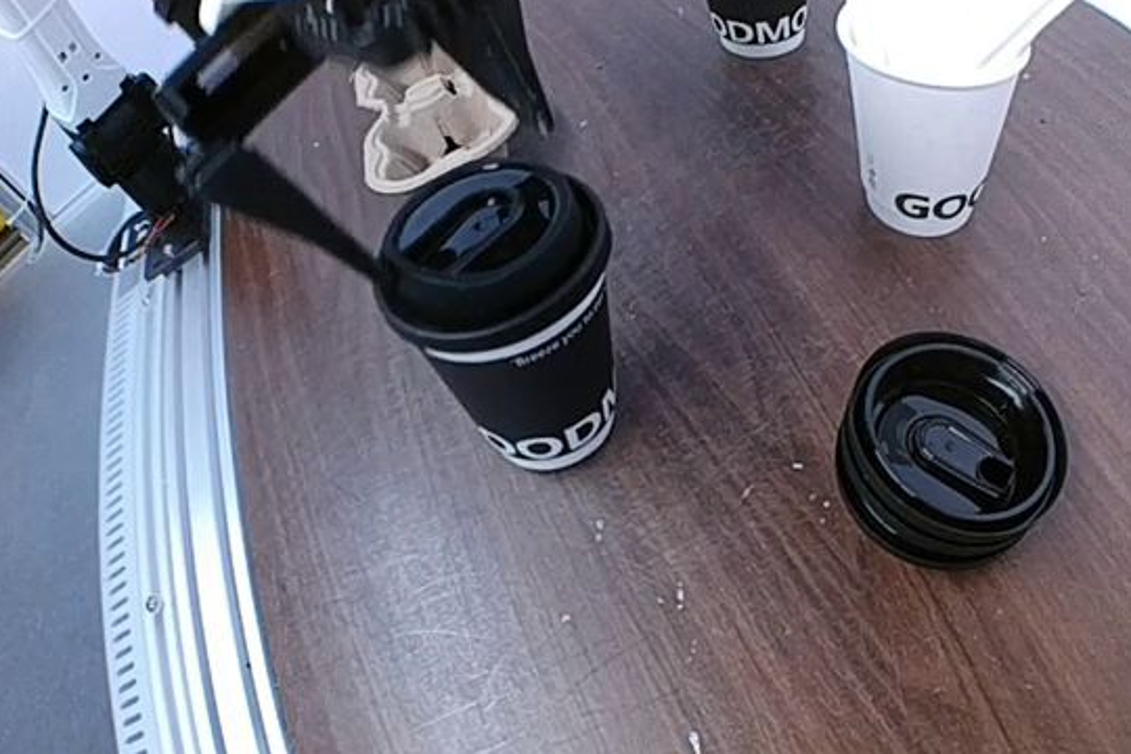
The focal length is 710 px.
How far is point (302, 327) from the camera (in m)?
0.42
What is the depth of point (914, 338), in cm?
26.5
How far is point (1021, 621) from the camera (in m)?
0.25
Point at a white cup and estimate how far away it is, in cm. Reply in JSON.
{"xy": [928, 128], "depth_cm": 26.8}
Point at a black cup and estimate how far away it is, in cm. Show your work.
Position in the image: (495, 256)
Edges: (389, 319), (608, 313)
Apparent span = √((608 − 389)² + (319 − 313)²) = 219 px
Physical span ≈ 7.9 cm
Depth = focal length × physical span ÷ apparent span = 710 × 7.9 ÷ 219 = 25.6 cm
